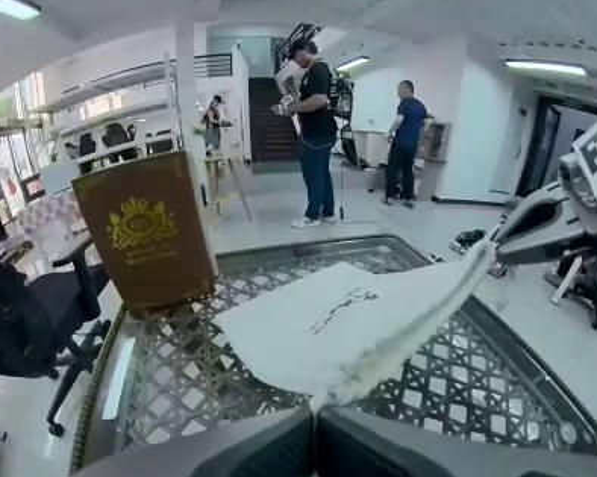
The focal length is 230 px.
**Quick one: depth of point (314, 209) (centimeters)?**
244.8 centimeters

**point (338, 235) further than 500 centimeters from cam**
No

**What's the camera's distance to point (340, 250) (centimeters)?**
50.7 centimeters

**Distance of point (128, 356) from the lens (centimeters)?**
24.7 centimeters

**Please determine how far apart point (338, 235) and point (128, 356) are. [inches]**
84.7 inches

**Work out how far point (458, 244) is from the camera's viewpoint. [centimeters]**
198.7 centimeters

